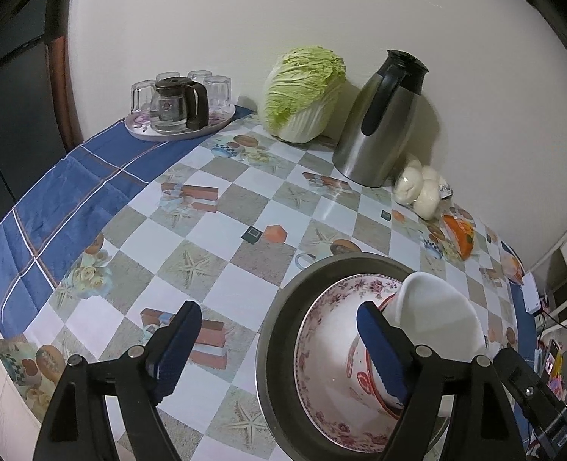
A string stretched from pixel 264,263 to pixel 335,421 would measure 19.3 cm.
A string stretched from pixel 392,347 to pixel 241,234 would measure 24.7 cm.
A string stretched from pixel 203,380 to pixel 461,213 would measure 65.1 cm.
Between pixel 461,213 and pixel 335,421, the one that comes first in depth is pixel 335,421.
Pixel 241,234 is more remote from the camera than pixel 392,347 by 22.4 cm.
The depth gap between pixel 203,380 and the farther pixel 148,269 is 5.8 cm.
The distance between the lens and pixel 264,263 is 27.9 cm.
